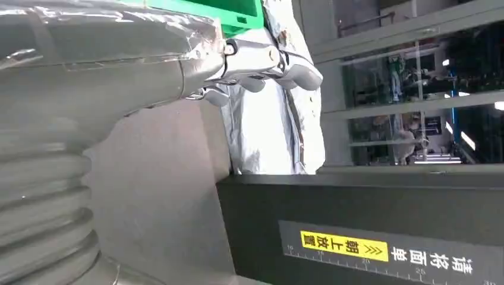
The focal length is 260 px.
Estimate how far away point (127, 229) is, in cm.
24.0
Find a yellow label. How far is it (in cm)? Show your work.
Position in the image: (347, 246)
Endpoints: (301, 237), (387, 252)
Size in pixels = √((387 - 301)² + (252 - 237)²) = 87 px
Physical size ≈ 8.6 cm
Depth = focal length × physical size / size in pixels = 260 × 8.6 / 87 = 25.7 cm
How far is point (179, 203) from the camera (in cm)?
29.3
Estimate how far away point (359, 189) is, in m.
0.241
